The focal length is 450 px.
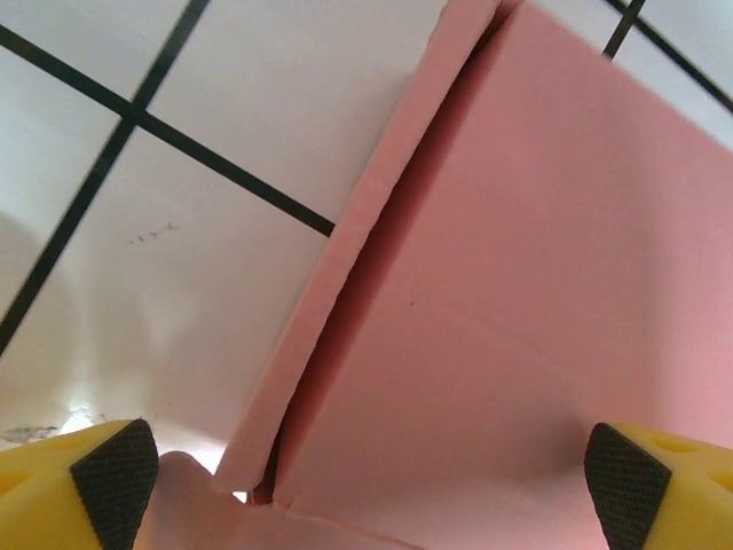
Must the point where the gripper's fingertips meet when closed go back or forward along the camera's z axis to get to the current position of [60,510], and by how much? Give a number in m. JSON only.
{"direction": "back", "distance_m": 0.026}

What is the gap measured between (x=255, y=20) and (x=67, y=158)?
2.19 inches

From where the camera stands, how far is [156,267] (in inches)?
4.37

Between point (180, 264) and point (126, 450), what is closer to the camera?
point (126, 450)

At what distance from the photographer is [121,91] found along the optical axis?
0.345ft

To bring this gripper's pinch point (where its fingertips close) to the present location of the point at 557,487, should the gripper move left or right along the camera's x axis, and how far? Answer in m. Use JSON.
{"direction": "right", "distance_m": 0.040}

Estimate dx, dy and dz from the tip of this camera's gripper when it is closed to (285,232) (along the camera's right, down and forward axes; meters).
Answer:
(-0.022, -0.046, 0.023)

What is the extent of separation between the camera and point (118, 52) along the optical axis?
0.104 meters

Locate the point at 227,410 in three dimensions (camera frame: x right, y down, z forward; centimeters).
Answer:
(-3.6, 3.5, 11.8)

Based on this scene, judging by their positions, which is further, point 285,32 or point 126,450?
point 285,32

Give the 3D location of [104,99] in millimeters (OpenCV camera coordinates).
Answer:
(-61, -42, 105)

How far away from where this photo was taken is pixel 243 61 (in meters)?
0.111

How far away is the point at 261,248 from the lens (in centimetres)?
11.6

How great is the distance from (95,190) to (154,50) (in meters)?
0.036

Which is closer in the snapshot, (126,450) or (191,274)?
(126,450)

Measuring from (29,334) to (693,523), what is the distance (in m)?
0.135

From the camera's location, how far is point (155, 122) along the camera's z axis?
10.8 centimetres

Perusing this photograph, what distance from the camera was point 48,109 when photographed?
102 millimetres

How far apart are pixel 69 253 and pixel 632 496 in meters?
0.128

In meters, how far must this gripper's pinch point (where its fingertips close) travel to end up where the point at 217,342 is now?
0.048

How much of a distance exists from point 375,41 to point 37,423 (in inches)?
5.00

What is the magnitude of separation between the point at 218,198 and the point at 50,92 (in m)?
0.043

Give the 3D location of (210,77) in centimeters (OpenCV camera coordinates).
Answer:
(-3.7, -4.9, 10.9)

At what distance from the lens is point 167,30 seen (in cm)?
10.6

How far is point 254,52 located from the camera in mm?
111
